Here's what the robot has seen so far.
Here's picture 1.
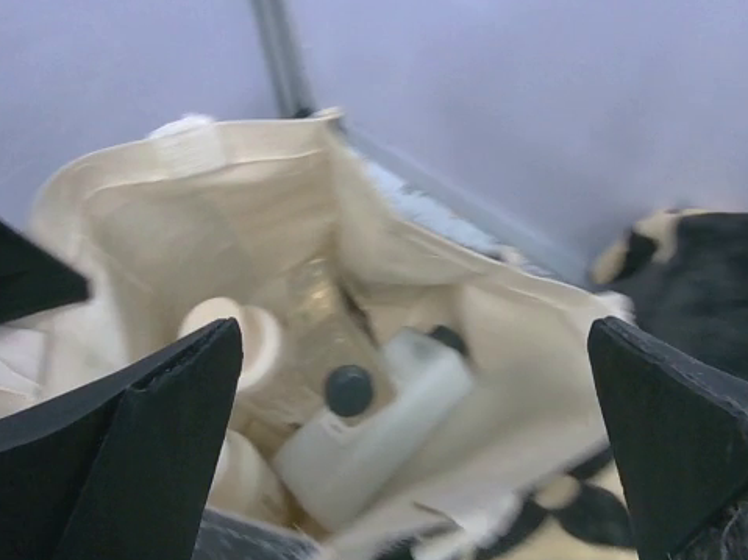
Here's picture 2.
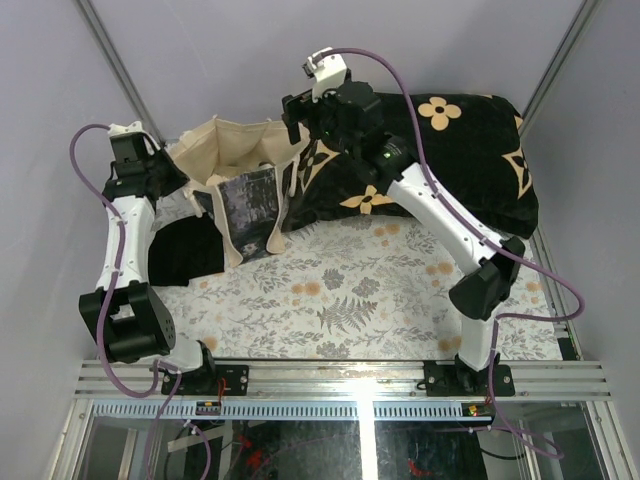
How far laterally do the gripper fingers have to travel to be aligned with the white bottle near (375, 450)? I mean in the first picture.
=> left by 1.2 in
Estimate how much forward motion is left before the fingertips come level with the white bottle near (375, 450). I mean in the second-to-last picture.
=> approximately 3.7 in
